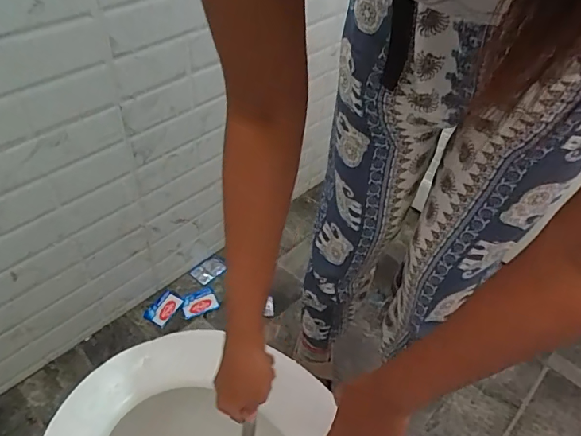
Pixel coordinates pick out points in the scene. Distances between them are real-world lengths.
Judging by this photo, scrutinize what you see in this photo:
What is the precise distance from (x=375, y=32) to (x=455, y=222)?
0.241m

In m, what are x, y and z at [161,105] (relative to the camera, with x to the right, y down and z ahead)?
(-0.236, -0.206, 0.800)

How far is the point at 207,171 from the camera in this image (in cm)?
98.6

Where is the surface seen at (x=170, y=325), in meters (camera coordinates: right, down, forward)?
(-0.292, 0.262, 1.063)

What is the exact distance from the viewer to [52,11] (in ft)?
1.870

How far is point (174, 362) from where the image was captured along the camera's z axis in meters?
0.595

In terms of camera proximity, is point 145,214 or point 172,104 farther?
point 145,214

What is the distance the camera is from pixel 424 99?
501 millimetres

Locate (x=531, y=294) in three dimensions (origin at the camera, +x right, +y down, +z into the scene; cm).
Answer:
(17.4, 5.6, 33.4)

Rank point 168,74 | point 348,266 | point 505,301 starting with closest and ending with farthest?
point 505,301 → point 348,266 → point 168,74

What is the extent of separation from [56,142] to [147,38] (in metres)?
0.222

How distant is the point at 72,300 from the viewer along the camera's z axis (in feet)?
2.948

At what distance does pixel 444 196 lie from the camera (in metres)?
0.564

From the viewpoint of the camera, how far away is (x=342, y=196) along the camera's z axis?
2.097 ft

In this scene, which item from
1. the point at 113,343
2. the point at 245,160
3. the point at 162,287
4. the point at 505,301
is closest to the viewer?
the point at 505,301

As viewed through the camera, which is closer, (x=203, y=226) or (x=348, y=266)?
(x=348, y=266)

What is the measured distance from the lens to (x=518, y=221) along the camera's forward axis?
525mm

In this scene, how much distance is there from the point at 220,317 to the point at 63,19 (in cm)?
73.0

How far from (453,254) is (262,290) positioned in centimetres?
26.8

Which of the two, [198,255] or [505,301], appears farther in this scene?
[198,255]

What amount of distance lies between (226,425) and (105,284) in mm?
399

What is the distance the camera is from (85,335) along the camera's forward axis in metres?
0.992

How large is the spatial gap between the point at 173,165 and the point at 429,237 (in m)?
0.543
